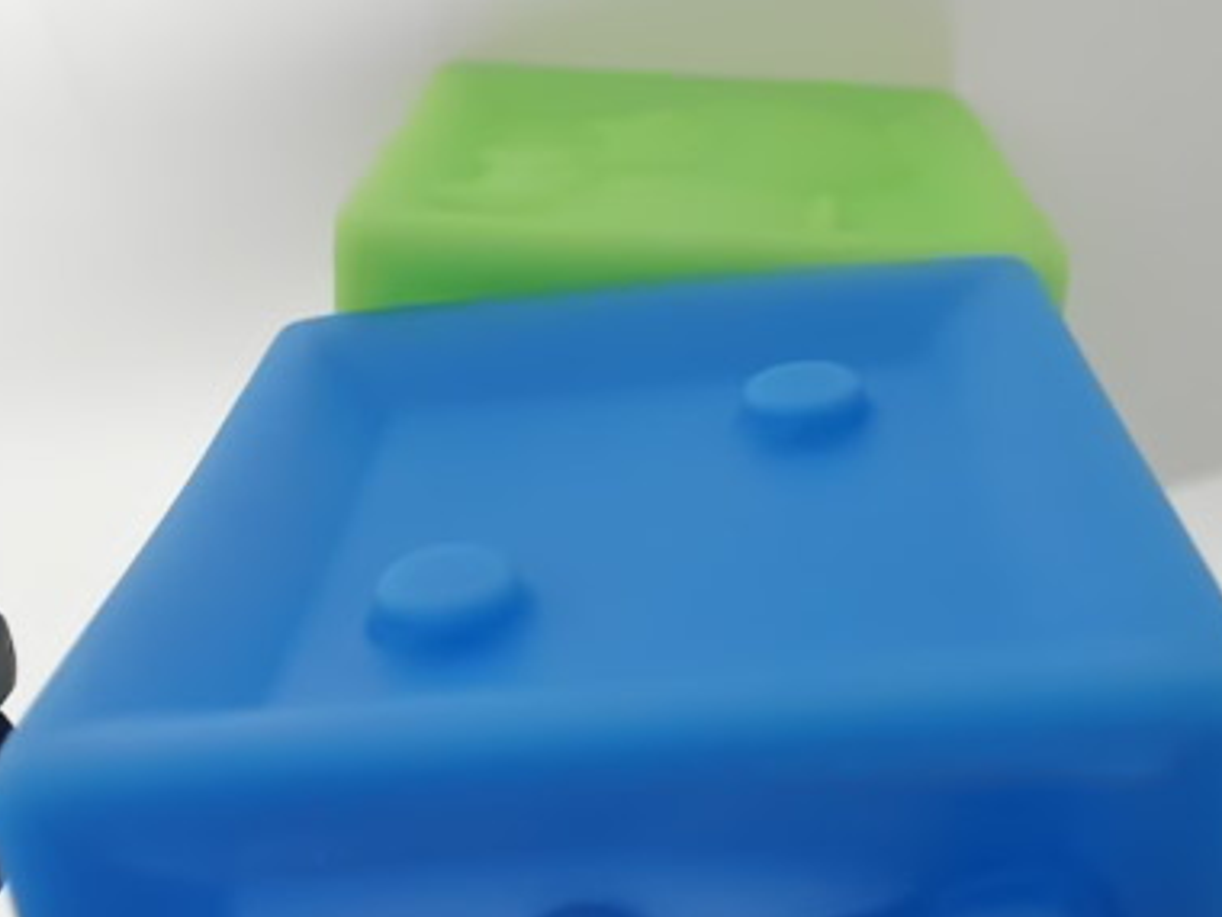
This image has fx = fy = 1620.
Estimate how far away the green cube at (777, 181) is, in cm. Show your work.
Physical size ≈ 5.5 cm
Opposite edges: (363, 187), (1016, 178)
Size in the image = √((1016 - 363)² + (187 - 178)²) = 653 px
Distance from the camera = focal length · physical size / size in the image = 1620 · 5.5 / 653 = 13.6 cm
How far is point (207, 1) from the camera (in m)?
0.16
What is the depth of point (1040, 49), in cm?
16.4
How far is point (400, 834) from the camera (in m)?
0.07
